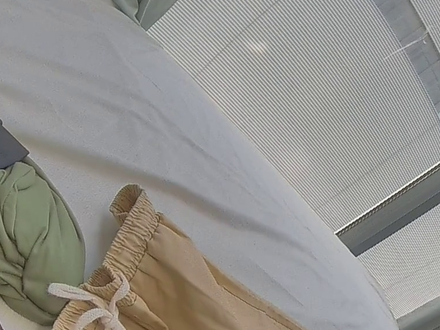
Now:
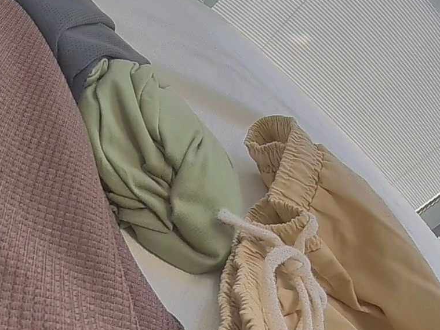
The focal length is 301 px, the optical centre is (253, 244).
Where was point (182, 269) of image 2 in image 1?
[34, 321]
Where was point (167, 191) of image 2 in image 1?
[21, 272]
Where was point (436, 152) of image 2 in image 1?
[363, 176]
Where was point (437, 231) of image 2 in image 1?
[361, 250]
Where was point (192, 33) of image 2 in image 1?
[105, 77]
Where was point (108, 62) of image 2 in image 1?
out of view
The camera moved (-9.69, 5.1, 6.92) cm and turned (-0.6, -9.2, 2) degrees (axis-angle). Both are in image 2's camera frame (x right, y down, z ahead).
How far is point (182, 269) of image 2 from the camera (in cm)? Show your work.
Match in image 1: (34, 321)
Lens distortion: too large to triangulate
Estimated depth: about 15.8 cm
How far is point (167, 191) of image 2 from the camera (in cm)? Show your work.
Match in image 1: (21, 272)
Lens distortion: too large to triangulate
Estimated depth: about 14.7 cm
